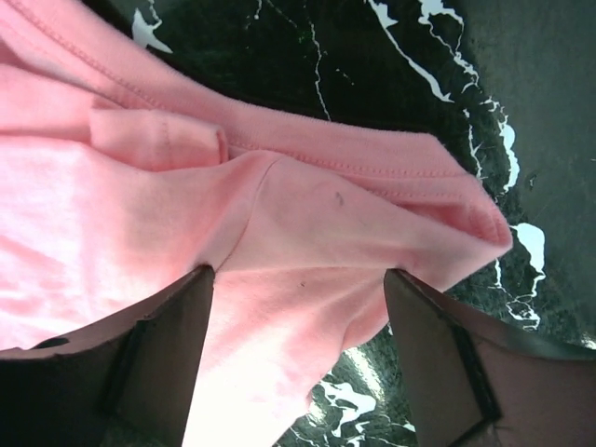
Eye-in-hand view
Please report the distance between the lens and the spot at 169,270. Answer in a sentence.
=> Relative to the camera, the spot at 169,270 sits at a depth of 14.6 centimeters.
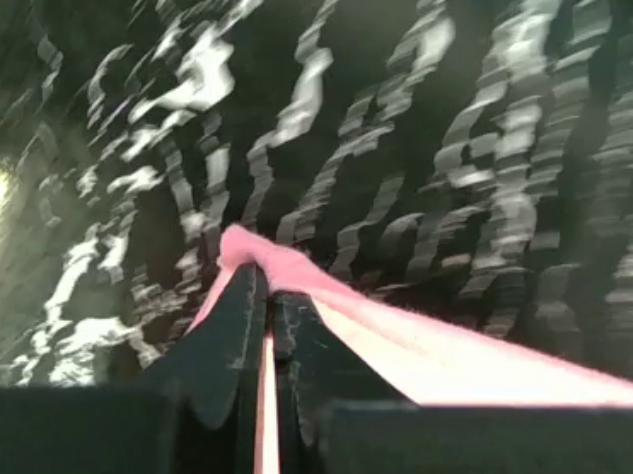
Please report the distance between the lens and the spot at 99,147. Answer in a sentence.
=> Relative to the camera, the spot at 99,147 sits at a depth of 31.8 centimeters.
